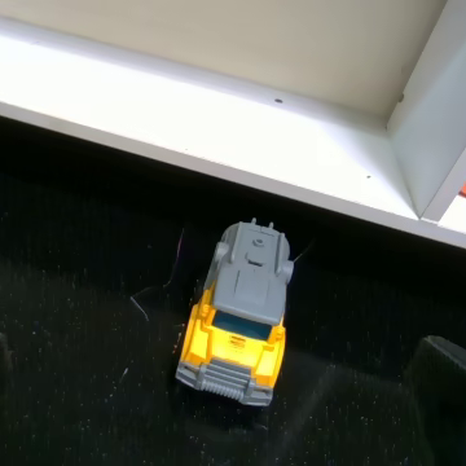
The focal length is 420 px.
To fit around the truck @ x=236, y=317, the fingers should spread 0.051 m.
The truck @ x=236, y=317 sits 0.236 m from the camera.
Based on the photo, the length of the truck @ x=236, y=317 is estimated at 0.110 m.
